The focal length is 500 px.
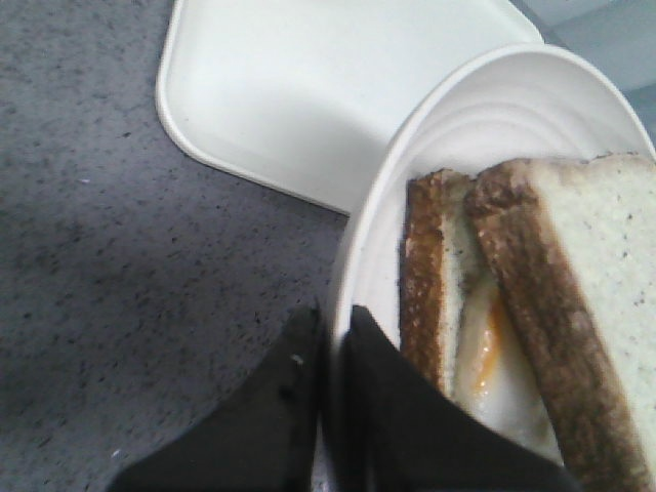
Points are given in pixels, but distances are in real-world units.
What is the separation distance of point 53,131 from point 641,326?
0.783 ft

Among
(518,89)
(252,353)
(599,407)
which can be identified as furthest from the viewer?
(252,353)

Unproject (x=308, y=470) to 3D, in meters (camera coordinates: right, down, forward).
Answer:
(-0.003, 0.036, 0.073)

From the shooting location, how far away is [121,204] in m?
0.228

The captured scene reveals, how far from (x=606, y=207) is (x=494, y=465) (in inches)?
5.44

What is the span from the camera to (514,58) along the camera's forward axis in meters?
0.153

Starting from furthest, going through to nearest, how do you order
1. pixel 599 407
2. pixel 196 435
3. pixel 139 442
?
pixel 139 442, pixel 599 407, pixel 196 435

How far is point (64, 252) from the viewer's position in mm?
207

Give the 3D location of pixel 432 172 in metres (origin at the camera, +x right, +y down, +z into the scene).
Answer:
(0.035, -0.017, 0.172)

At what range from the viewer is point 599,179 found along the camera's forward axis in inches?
6.91

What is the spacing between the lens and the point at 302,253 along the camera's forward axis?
29.0cm

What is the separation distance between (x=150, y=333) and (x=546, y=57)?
0.612ft

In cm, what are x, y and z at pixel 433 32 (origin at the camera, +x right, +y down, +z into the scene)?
(8.9, -16.4, 43.4)

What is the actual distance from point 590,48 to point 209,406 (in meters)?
0.658

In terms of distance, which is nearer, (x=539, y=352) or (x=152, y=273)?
(x=539, y=352)

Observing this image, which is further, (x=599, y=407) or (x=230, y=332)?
(x=230, y=332)

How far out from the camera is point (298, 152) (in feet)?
1.009

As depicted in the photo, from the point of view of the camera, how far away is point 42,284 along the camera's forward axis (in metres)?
0.199

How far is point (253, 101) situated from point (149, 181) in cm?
8.5

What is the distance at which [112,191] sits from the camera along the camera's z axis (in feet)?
0.745

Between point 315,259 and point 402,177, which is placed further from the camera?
point 315,259

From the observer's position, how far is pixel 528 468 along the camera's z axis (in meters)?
0.061
